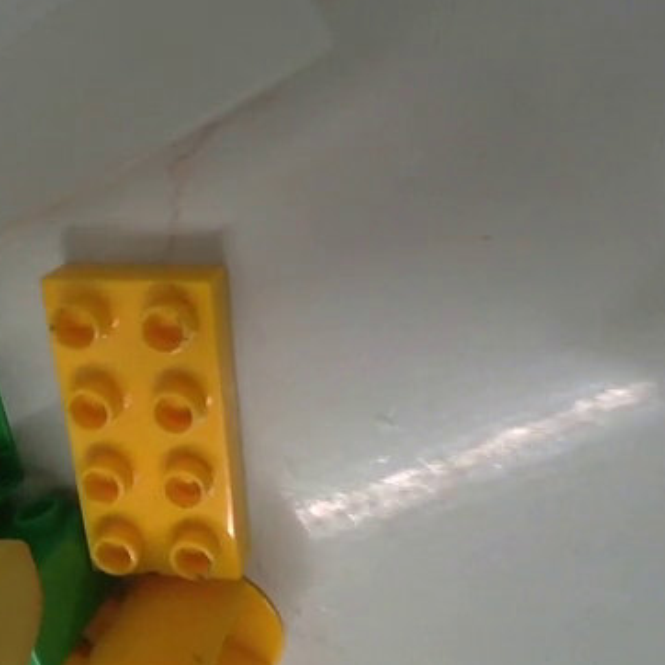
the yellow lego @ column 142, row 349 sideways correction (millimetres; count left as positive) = +42
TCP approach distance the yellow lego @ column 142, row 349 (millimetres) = 44
